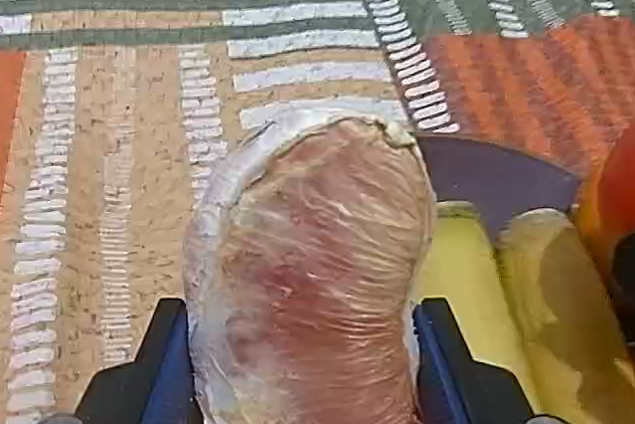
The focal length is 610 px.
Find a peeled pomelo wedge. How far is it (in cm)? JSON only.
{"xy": [307, 239], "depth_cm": 10.0}
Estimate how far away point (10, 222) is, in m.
0.196
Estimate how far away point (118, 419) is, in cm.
8.0
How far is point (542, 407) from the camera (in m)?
0.151
